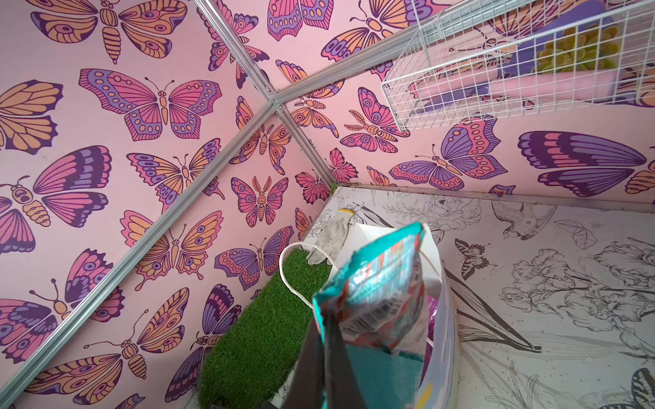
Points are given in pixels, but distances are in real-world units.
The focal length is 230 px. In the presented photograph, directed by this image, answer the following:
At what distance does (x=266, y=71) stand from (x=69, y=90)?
0.459 m

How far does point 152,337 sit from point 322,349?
0.779m

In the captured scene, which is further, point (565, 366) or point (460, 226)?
point (460, 226)

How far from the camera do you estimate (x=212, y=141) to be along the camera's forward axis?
26.87 inches

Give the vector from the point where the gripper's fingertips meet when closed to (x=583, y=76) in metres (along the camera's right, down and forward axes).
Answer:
(0.245, -0.159, 0.120)

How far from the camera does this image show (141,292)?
602 millimetres

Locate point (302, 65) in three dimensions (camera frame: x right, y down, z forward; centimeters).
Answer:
(-5.3, -34.0, 62.4)

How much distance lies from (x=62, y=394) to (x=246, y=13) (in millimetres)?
953

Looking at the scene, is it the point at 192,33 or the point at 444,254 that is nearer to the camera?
the point at 444,254

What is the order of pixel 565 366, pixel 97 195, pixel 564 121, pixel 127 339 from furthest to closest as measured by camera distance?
pixel 127 339 → pixel 97 195 → pixel 564 121 → pixel 565 366

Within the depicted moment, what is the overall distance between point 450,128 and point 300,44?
41.1 cm

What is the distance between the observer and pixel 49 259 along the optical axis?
0.494m

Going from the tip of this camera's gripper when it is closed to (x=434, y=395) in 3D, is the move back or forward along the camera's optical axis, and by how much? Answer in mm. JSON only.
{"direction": "forward", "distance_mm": 156}

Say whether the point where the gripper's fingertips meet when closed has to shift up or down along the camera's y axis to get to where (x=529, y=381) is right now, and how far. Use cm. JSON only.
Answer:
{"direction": "down", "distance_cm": 20.8}

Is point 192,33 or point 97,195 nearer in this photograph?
point 97,195

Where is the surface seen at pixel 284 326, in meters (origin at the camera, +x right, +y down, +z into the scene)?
(-0.104, 0.331, 0.648)

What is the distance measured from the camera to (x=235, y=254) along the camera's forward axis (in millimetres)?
756

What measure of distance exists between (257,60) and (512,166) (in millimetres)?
726

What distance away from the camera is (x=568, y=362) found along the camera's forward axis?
1.125ft

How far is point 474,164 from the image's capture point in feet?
1.830

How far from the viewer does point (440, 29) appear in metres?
0.361

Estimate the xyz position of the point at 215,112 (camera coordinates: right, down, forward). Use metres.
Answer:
(-0.314, -0.241, 0.680)

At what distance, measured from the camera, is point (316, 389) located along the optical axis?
6.2 cm

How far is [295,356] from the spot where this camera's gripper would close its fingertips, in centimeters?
59.0

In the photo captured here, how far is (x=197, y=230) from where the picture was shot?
2.216 ft

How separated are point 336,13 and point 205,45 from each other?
400 millimetres

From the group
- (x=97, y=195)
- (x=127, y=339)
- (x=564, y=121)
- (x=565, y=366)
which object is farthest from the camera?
(x=127, y=339)
